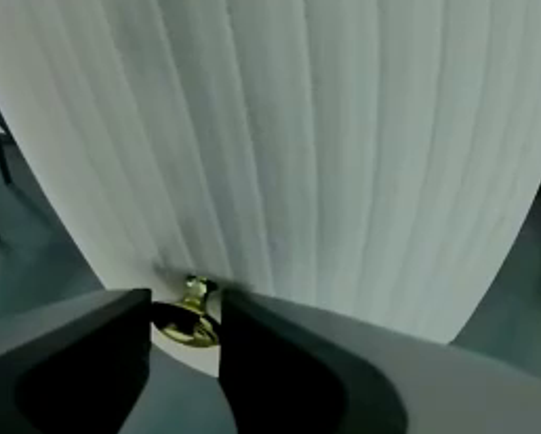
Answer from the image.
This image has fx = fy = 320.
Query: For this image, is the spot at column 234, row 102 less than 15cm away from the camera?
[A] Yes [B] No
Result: A
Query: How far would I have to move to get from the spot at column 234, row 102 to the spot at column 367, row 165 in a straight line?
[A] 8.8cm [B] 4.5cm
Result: B
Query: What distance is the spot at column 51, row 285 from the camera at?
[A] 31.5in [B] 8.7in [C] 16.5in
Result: A
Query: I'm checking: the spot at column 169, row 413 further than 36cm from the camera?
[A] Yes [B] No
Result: A
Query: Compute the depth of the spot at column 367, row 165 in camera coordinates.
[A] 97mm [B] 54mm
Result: A
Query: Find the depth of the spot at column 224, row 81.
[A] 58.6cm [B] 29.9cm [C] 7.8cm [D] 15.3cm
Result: C
